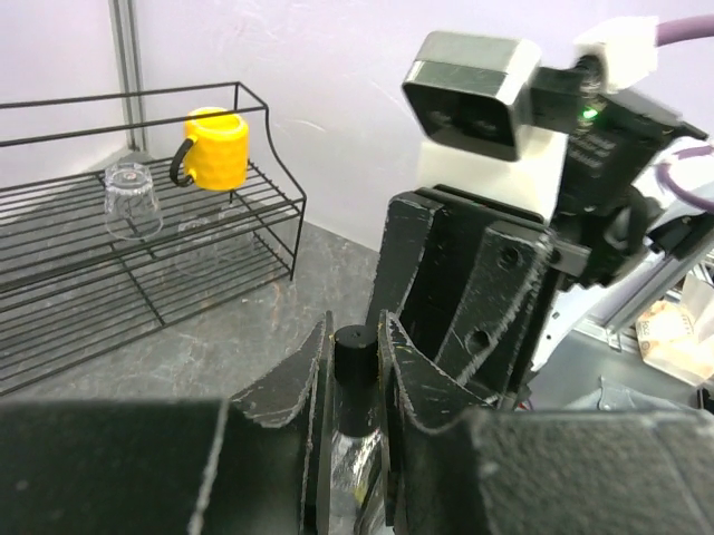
### For the spot at pixel (239, 176) and the black cap at (357, 372), whose distance to the camera is larger?
A. the black cap at (357, 372)
B. the spot at pixel (239, 176)
B.

### Check the photo: how much farther is the spot at pixel (34, 353) than the spot at pixel (365, 449)?
A. 97 mm
B. 377 mm
C. 741 mm
D. 192 mm
B.

### distance camera the spot at pixel (425, 164)
A. 367 mm
B. 190 mm
C. 99 mm
B.

### I'm trying to tell which is farther from the camera, the spot at pixel (85, 275) or the spot at pixel (423, 404).
A. the spot at pixel (85, 275)
B. the spot at pixel (423, 404)
A.

### Estimate the distance between the camera and the spot at pixel (570, 120).
A. 146 mm
B. 218 mm
A.

### What's the as-the-crow-flies distance from the spot at pixel (365, 449) to the spot at pixel (423, 404)?
A. 132 mm
B. 86 mm
C. 56 mm
D. 202 mm
B.

### What's the distance between the spot at pixel (239, 176) and the black cap at (357, 372)?
A. 1730 mm
B. 547 mm
C. 973 mm
D. 3079 mm
B.

